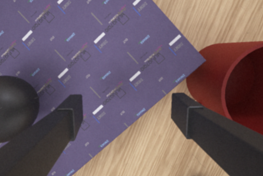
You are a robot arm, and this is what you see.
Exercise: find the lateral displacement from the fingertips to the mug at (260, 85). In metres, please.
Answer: right 0.166m
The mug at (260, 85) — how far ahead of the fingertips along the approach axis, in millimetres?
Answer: approx. 62mm
